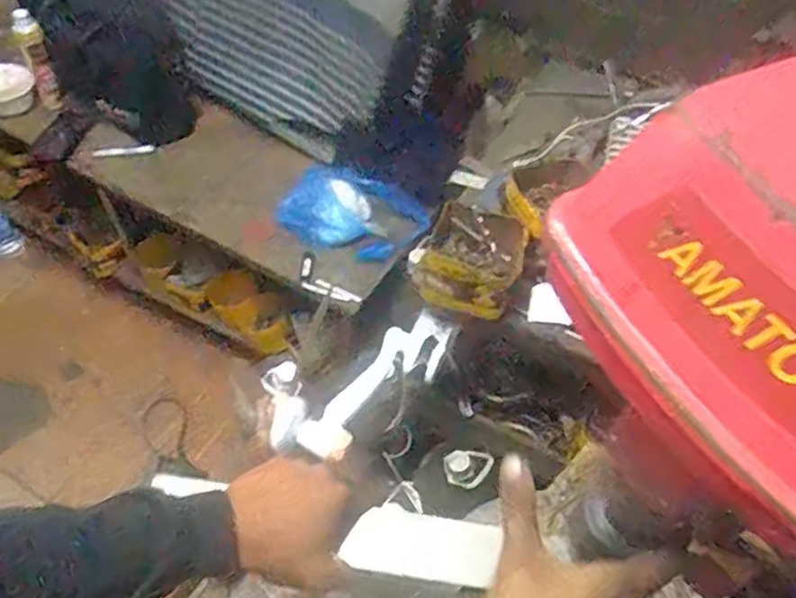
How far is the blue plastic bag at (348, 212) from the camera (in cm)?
146.4
